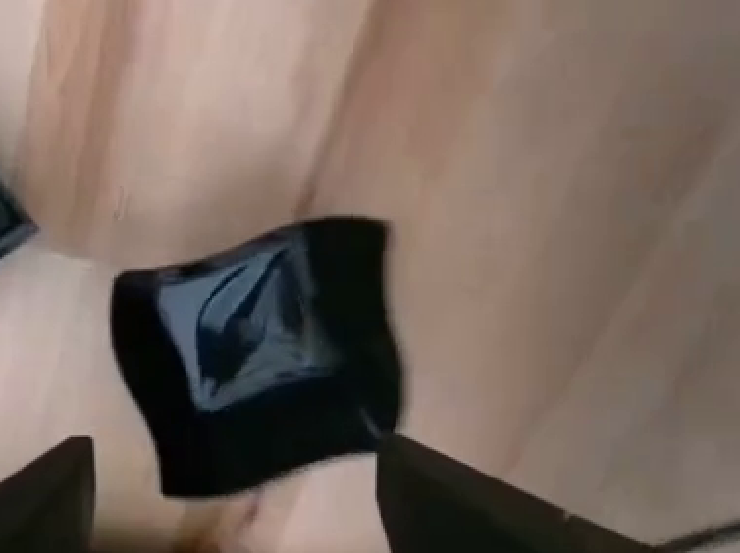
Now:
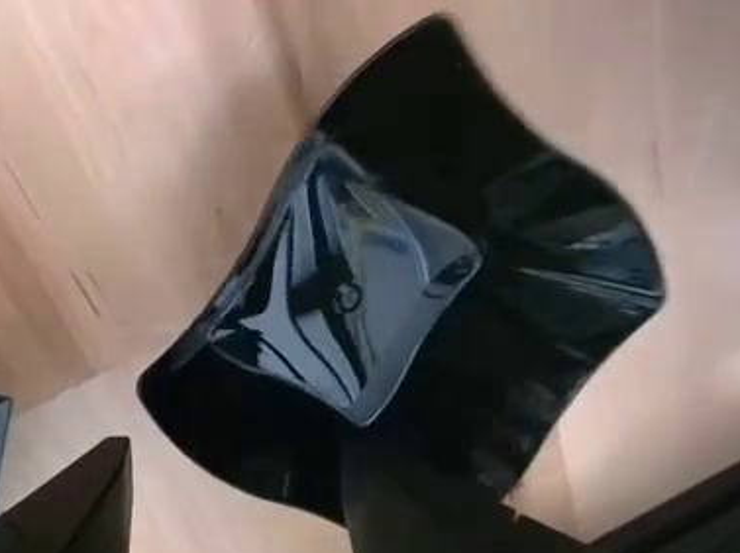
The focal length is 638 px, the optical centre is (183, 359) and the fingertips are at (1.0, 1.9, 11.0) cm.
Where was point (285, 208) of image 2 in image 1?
[242, 264]
